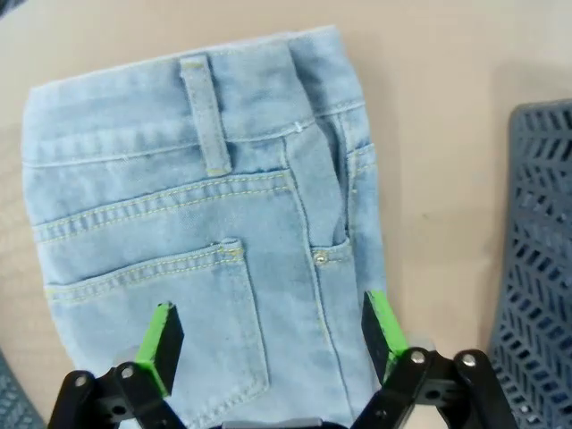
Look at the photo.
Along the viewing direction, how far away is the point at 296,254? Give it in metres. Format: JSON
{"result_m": 0.169}

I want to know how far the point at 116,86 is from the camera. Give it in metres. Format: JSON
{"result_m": 0.120}

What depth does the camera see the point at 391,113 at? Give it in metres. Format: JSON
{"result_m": 0.173}

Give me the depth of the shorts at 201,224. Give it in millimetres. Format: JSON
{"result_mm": 164}

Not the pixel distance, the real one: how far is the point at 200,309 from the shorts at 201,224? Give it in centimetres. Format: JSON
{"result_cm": 5.1}

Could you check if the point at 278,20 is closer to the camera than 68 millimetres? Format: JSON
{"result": false}

